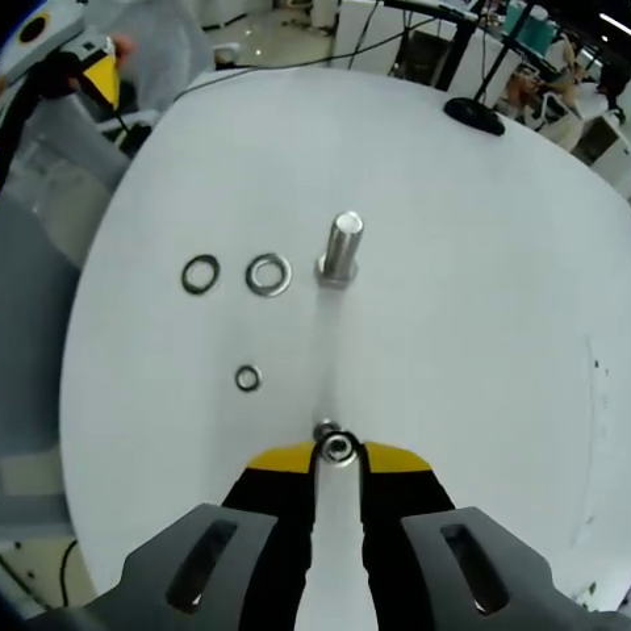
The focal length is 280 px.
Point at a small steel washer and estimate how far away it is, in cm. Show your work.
Location: (266, 259)
Opposite edges: (246, 274), (291, 274)
Span in the image = 291 − 246 = 45 px
Physical span ≈ 3.5 cm
Depth = focal length × physical span ÷ span in the image = 280 × 3.5 ÷ 45 = 21.8 cm
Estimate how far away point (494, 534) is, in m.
0.044
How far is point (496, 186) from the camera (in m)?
0.274
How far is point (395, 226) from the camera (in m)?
0.234
